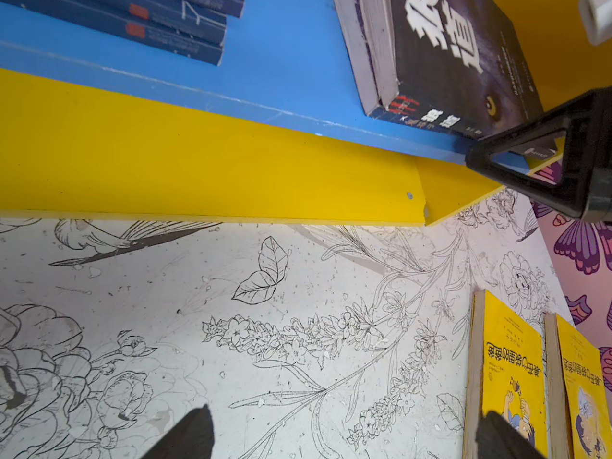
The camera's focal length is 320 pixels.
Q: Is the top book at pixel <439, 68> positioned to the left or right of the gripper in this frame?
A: Right for the top book at pixel <439, 68>.
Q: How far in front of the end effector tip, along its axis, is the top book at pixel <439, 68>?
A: Still 18.3 cm.
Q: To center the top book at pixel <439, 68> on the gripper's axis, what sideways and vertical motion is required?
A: Move 6.8 cm right and 9.0 cm up.
